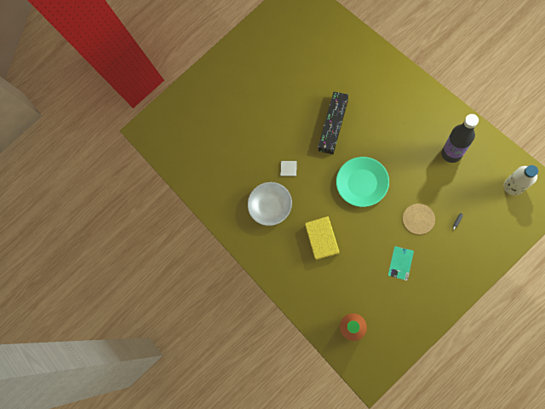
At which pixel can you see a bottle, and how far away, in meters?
(352, 326), 1.155 meters

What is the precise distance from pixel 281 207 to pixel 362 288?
331 mm

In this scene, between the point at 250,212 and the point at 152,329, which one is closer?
the point at 250,212

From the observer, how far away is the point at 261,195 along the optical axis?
1.43 m

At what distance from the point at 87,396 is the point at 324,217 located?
115.4 centimetres

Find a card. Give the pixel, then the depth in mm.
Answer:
(400, 263), 1329 mm

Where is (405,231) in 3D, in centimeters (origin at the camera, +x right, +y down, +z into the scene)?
(37.9, 7.6, 135.0)

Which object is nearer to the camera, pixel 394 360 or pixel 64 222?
pixel 394 360

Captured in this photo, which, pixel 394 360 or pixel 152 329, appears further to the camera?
pixel 152 329

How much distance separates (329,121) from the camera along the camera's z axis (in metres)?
1.43

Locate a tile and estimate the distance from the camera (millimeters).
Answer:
[289, 168], 1442 millimeters

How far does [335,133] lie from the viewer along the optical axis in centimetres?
141.5

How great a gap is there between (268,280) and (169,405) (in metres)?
1.07

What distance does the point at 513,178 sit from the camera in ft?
4.14

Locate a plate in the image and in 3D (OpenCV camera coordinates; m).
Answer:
(363, 181), at (0.268, -0.067, 1.400)

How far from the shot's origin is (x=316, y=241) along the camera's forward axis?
1.35m

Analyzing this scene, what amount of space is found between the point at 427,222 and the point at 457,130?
10.68 inches

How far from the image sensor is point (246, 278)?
218.2 centimetres

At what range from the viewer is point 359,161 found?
1405 mm

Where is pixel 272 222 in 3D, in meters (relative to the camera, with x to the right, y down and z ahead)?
(0.001, 0.054, 1.394)

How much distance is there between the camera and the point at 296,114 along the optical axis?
1491 millimetres
